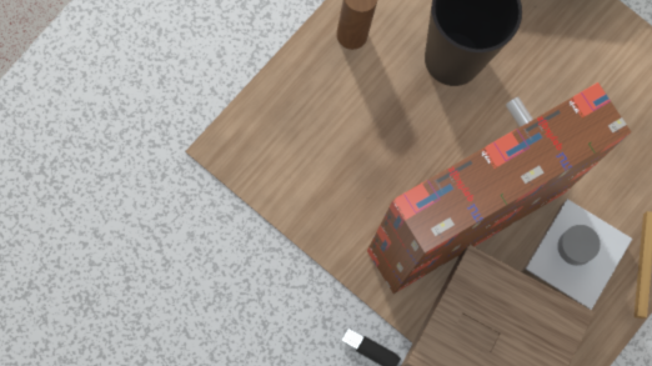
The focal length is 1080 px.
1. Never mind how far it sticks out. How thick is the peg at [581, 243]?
3.4 cm.
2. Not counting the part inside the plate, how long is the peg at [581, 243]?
1.5 cm.
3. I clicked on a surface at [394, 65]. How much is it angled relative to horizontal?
0°.
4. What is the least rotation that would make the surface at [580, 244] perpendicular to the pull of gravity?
0°.
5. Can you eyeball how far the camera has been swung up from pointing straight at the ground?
17°.
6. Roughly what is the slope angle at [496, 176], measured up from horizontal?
0°.
